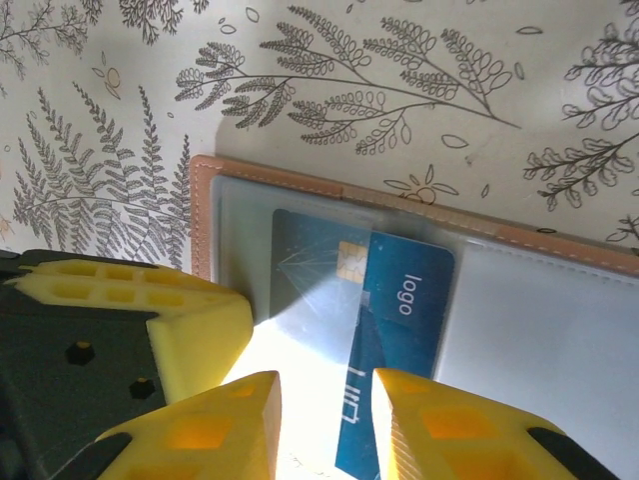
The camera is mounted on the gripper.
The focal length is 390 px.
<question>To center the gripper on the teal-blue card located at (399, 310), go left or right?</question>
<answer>Right.</answer>
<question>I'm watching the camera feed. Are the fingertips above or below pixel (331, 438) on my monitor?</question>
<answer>Above.</answer>
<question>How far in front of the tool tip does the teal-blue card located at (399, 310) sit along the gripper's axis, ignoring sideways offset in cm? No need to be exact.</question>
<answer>2 cm.</answer>
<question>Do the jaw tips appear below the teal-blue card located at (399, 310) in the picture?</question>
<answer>Yes.</answer>
